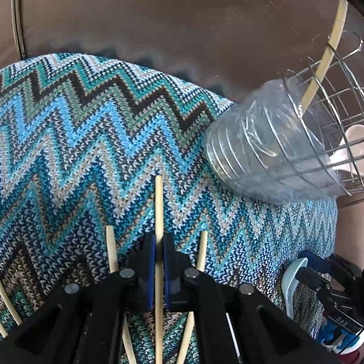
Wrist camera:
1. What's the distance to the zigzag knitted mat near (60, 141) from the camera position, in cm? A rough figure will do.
10
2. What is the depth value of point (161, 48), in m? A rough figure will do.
0.14
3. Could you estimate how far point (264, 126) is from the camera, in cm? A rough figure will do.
10
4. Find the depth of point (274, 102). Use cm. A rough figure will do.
9
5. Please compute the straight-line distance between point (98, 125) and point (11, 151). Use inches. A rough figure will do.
3
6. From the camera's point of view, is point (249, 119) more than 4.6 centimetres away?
yes
